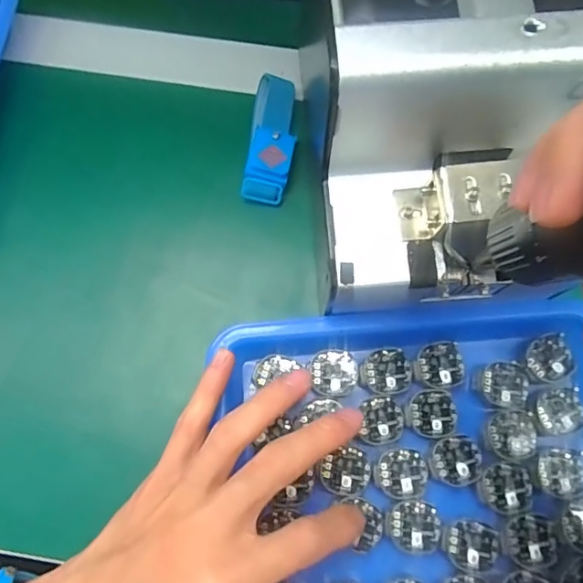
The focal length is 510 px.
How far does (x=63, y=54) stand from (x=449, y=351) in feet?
1.090

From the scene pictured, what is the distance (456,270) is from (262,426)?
0.111 metres

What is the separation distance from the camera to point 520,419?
0.271 meters

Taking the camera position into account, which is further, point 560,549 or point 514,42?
point 560,549

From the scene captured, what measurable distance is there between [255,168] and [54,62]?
180 mm

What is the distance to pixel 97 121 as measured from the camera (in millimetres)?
408

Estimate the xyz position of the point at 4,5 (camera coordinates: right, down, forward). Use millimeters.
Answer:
(-188, -187, 332)

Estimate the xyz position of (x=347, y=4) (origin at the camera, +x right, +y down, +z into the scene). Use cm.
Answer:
(2.6, -13.5, 23.9)

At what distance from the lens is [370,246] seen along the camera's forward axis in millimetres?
225

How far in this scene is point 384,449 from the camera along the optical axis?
26.7 cm

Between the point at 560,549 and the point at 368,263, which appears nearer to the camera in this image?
the point at 368,263

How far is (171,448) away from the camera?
0.241 m

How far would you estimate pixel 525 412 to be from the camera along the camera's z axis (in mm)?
272

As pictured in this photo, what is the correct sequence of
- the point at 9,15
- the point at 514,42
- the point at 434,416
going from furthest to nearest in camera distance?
the point at 9,15, the point at 434,416, the point at 514,42

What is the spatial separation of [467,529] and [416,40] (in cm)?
22.7

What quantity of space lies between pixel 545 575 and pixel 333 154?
22.8 cm

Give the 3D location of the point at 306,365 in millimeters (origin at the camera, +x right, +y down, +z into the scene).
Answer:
(8, 40, 278)

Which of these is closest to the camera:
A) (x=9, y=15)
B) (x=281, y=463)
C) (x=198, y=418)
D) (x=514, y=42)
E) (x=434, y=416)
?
(x=514, y=42)

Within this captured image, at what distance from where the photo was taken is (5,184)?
368mm

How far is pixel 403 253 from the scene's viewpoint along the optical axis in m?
0.223

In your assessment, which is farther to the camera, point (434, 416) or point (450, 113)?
point (434, 416)

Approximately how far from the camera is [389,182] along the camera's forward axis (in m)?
0.231

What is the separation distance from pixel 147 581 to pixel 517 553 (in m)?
0.178
